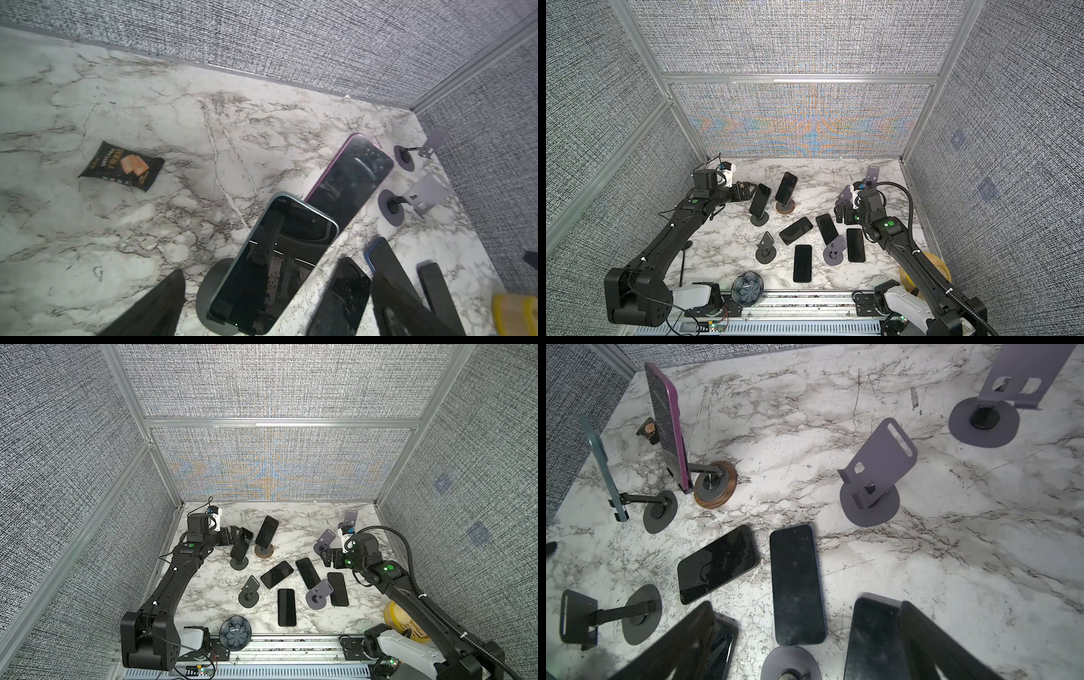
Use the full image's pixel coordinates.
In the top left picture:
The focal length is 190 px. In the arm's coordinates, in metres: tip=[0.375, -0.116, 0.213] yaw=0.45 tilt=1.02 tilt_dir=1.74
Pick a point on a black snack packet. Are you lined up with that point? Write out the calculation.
Black snack packet: pixel (121, 165)
Going straight down, the gripper lands at: (231, 277)
Gap right in the picture ≈ -0.139 m
Gap up in the picture ≈ 0.121 m
Picture right, in the arm's axes = (cos(yaw), sin(yaw)) = (cos(0.45), sin(0.45)) = (0.900, 0.435)
Picture up, in the arm's axes = (-sin(yaw), cos(yaw)) = (-0.435, 0.900)
Move = gap right × picture right + gap up × picture up = -0.139 × (0.900, 0.435) + 0.121 × (-0.435, 0.900) = (-0.178, 0.048) m
New position = tip + move = (0.375, -0.116) + (-0.178, 0.048) = (0.197, -0.068) m
Distance to move = √((-0.178)² + 0.048²) = 0.184 m
Lined up (within 0.02 m)? 0.184 ≥ 0.02, so no
